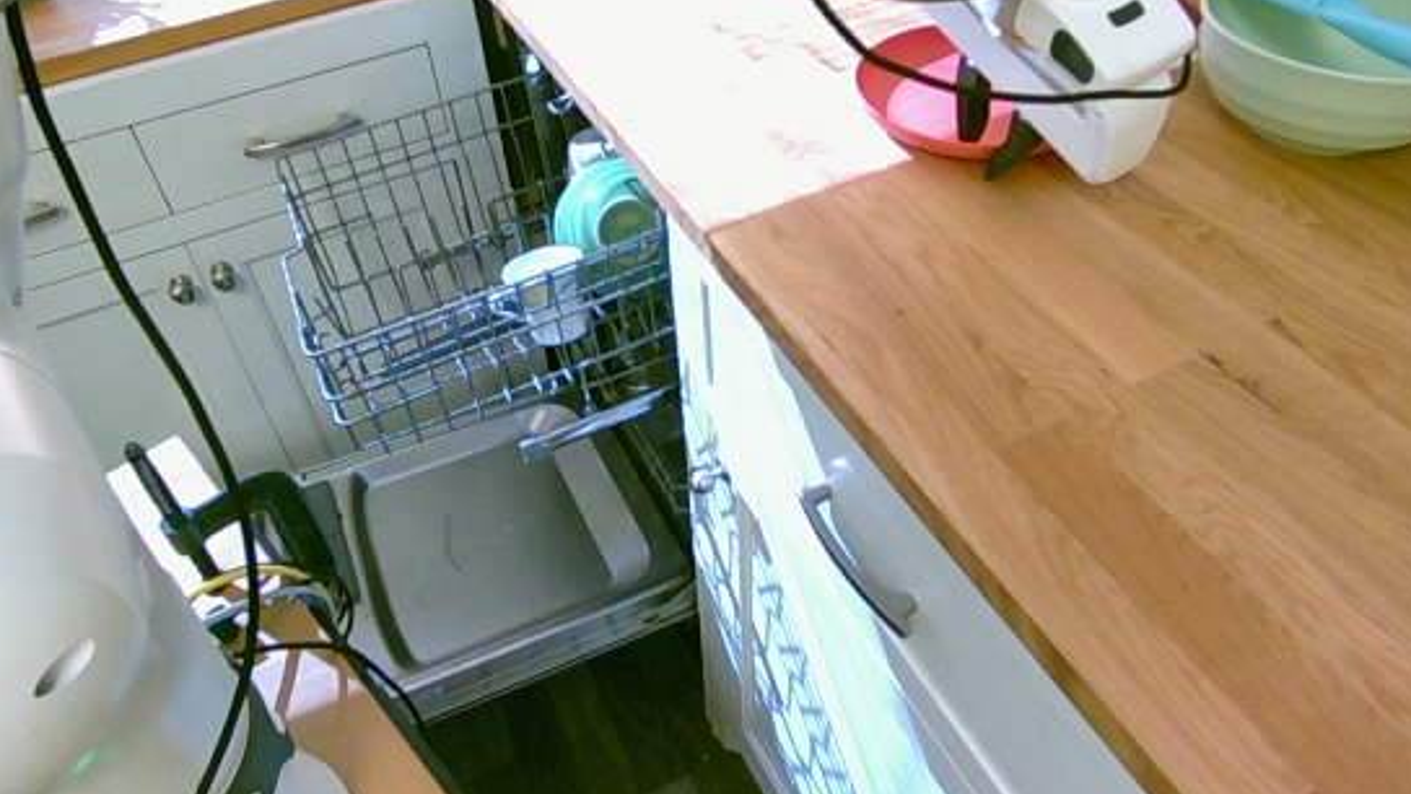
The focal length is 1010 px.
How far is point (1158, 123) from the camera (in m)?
0.579
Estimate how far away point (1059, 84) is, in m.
0.605
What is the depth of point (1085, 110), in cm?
59.3
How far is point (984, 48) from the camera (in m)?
0.657
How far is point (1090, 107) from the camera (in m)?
0.585
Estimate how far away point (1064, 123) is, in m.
0.614
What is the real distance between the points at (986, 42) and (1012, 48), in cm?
2.6
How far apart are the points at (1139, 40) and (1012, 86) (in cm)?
10.9
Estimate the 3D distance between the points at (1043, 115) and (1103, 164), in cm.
5.4
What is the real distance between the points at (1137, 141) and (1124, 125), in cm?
2.3
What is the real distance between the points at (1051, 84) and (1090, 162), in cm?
5.2
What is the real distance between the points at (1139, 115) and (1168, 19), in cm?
5.3
